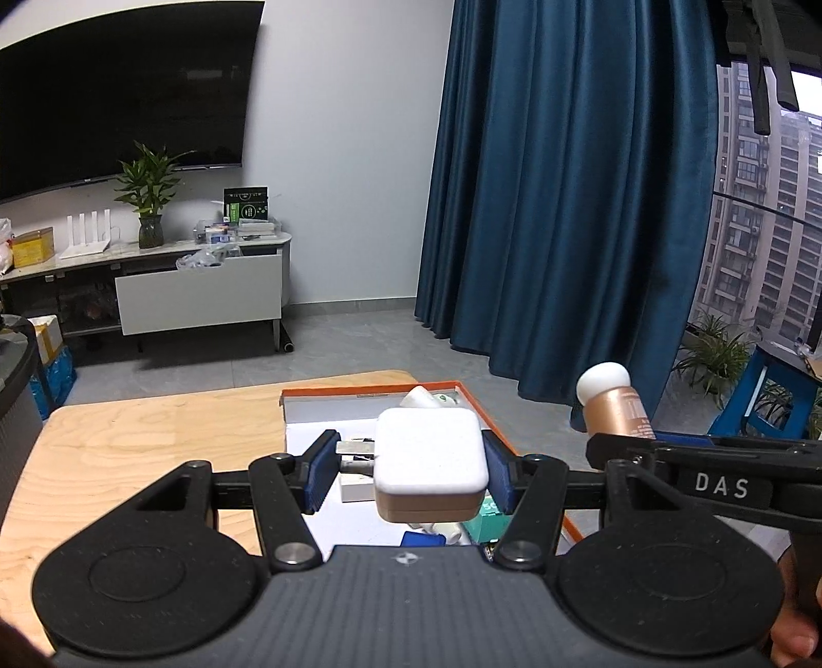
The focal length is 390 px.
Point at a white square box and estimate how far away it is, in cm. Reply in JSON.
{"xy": [430, 457], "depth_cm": 12.7}
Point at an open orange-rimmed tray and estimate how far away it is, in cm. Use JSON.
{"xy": [465, 398], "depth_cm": 47.3}
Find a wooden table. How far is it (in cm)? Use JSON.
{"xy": [144, 442], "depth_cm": 36.9}
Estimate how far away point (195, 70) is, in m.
1.061
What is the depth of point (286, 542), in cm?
6.3
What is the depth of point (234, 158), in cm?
132.4
